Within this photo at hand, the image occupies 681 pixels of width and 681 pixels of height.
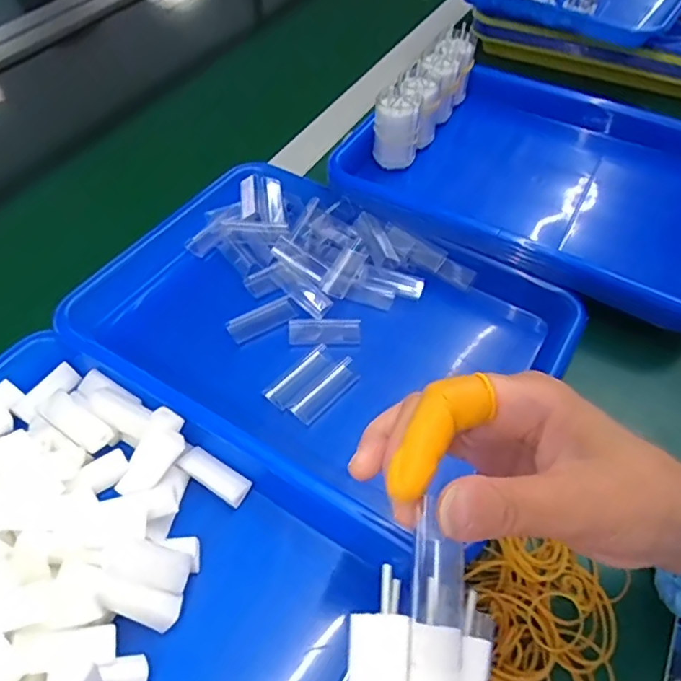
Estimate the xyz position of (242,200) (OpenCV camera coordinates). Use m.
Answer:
(-0.086, -0.122, 0.490)

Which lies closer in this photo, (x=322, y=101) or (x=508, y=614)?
(x=508, y=614)

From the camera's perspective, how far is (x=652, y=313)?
42.2 centimetres

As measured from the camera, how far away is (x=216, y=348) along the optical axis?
1.388 feet

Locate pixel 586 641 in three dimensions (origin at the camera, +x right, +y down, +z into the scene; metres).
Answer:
(0.135, 0.166, 0.310)

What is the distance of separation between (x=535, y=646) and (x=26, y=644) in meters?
0.26

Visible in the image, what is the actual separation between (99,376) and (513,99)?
0.51 m

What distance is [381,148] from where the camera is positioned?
0.53m

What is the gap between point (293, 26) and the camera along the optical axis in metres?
1.20

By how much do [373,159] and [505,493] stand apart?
41.5 centimetres

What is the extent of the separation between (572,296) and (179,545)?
0.33 m

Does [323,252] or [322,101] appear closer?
[323,252]

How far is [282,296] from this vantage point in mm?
442

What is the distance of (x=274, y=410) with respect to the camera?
386 mm

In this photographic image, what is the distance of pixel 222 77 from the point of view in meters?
1.35

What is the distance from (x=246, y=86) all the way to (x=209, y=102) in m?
0.11

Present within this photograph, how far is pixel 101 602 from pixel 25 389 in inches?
6.57

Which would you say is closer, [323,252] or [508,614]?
[508,614]

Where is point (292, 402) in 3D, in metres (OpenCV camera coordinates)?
(-0.034, 0.043, 0.392)

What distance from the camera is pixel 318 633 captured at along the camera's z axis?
0.30 meters

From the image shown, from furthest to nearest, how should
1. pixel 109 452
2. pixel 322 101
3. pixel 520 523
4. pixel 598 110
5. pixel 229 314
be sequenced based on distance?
pixel 322 101 > pixel 598 110 > pixel 229 314 > pixel 109 452 > pixel 520 523

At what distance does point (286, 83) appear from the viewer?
1285mm

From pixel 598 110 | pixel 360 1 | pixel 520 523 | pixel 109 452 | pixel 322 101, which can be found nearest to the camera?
pixel 520 523
